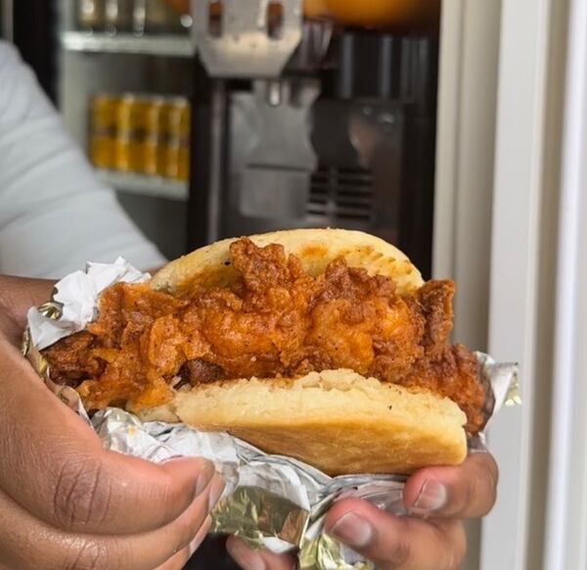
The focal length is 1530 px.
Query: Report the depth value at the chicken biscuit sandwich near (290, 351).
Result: roughly 47.1 centimetres
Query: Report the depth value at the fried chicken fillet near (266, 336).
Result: roughly 46.9 centimetres
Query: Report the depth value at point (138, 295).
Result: roughly 47.9 centimetres
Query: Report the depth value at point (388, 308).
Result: roughly 48.2 centimetres
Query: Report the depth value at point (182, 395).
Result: roughly 46.6 centimetres
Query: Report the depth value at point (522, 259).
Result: roughly 55.4 centimetres
